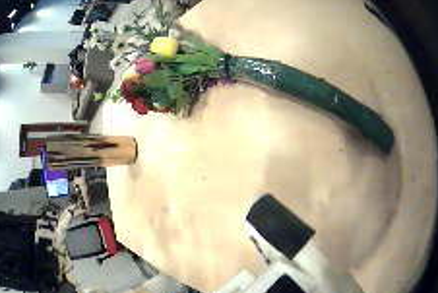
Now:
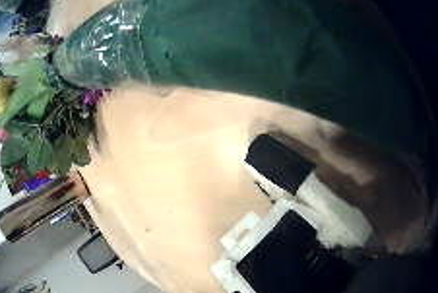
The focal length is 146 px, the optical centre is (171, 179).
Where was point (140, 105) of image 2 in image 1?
[245, 95]
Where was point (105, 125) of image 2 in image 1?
[210, 100]
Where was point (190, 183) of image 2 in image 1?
[262, 132]
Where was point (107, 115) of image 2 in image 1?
[216, 95]
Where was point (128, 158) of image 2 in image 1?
[222, 119]
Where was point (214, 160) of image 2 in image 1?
[276, 121]
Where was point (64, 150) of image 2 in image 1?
[184, 99]
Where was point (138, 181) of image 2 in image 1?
[222, 134]
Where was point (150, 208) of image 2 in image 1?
[222, 153]
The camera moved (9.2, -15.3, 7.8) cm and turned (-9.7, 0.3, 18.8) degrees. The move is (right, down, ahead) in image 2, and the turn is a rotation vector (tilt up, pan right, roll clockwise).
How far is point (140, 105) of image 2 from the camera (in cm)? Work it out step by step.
Same point in image 1: (245, 95)
Lens distortion: too large to triangulate
Estimated depth ≈ 10.6 cm
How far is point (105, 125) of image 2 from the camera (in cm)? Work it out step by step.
Same point in image 1: (210, 100)
Lens distortion: too large to triangulate
Estimated depth ≈ 15.6 cm
